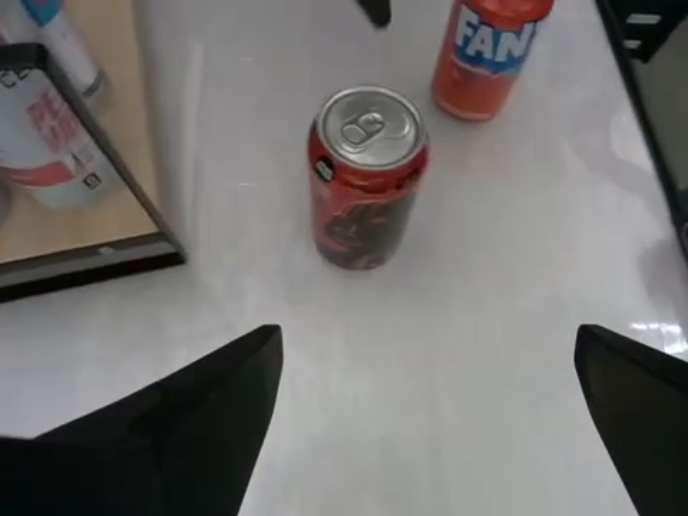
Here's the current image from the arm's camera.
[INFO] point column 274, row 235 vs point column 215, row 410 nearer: Point column 215, row 410.
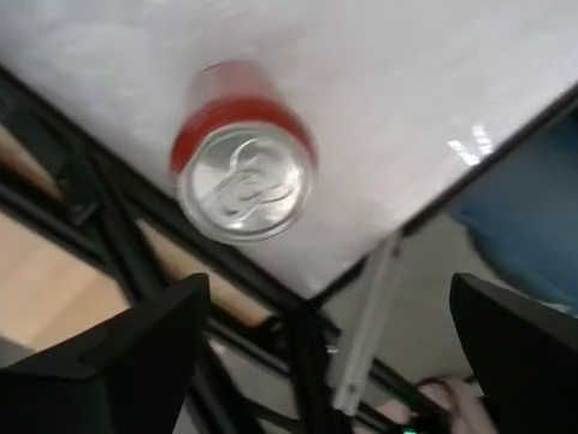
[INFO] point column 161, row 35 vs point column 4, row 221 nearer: Point column 161, row 35.
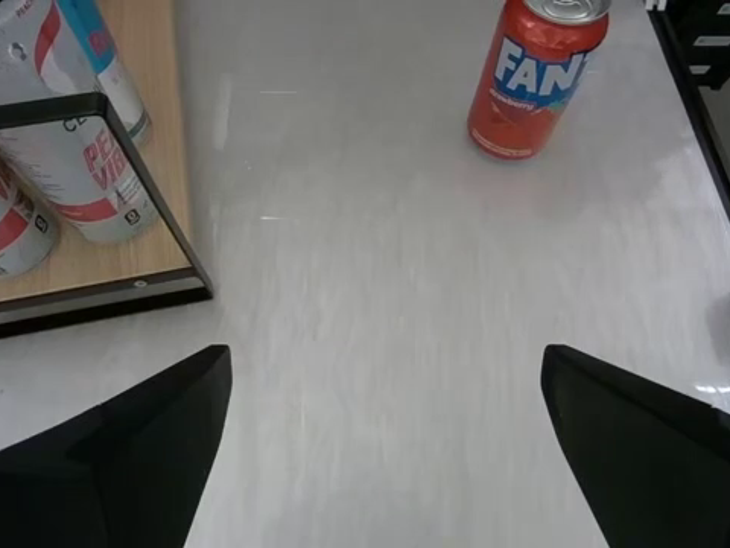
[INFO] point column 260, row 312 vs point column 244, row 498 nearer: Point column 244, row 498.
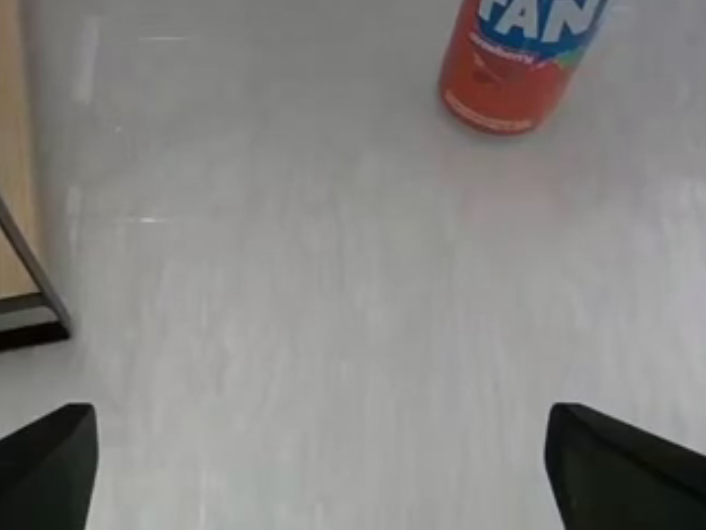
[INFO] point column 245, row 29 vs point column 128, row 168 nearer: Point column 128, row 168.
